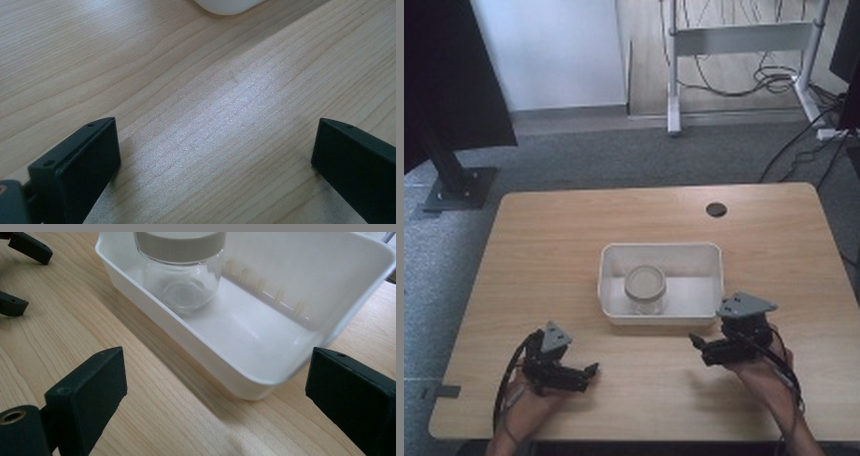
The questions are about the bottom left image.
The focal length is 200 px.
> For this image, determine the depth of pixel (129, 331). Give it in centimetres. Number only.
20.9
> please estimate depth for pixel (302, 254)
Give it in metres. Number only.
0.194
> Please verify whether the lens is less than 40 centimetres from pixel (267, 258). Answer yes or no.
Yes
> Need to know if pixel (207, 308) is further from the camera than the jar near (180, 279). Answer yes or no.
Yes
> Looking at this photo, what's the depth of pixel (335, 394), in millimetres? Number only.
77
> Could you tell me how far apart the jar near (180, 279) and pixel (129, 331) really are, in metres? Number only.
0.078
